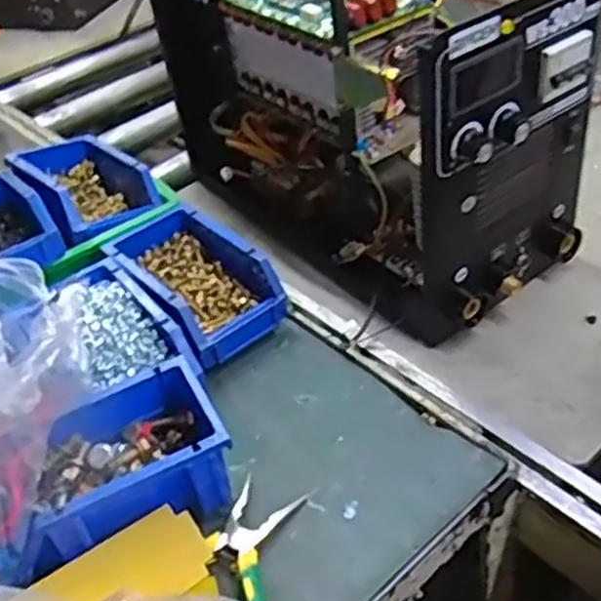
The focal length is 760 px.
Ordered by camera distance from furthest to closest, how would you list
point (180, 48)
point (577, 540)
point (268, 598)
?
1. point (180, 48)
2. point (577, 540)
3. point (268, 598)

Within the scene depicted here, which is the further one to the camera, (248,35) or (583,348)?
(248,35)

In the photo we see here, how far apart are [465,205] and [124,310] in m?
0.307

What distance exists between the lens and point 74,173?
2.824 feet

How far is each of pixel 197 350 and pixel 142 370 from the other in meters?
0.050

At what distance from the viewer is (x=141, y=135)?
1147mm

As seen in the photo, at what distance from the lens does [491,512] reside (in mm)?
574

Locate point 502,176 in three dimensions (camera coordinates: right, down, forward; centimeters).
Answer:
(17.1, -10.5, 63.2)

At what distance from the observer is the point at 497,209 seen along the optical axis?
25.60 inches

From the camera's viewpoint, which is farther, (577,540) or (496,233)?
(496,233)

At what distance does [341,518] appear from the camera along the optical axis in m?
0.566

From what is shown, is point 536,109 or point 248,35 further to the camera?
point 248,35

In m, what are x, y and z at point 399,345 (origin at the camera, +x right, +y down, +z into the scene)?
(0.093, 0.042, 0.713)

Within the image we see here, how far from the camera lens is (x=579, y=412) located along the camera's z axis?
634 millimetres

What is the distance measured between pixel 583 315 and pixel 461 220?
0.182 metres

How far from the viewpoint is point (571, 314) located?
71.5 cm

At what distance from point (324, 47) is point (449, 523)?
42.2 centimetres

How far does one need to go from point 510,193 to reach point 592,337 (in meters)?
0.153

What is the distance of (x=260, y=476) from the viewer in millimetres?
608

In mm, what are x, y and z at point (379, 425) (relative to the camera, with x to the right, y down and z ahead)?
(64, 102, 626)

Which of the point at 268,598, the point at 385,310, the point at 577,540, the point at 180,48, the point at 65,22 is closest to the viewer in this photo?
the point at 268,598

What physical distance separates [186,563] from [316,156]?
19.68 inches

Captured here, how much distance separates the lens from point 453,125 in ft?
1.831
